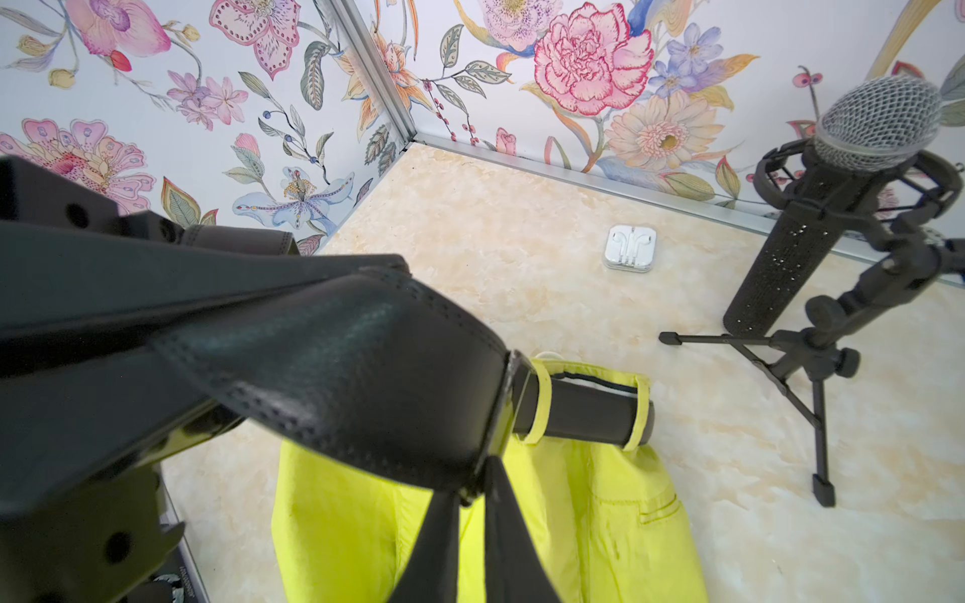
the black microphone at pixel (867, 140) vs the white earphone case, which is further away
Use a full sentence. Checking the black microphone at pixel (867, 140) against the white earphone case, the farther from the camera turns out to be the white earphone case.
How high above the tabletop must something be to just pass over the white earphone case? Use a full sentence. Measured up from the tabletop, the highest point of the white earphone case is at 18 millimeters.
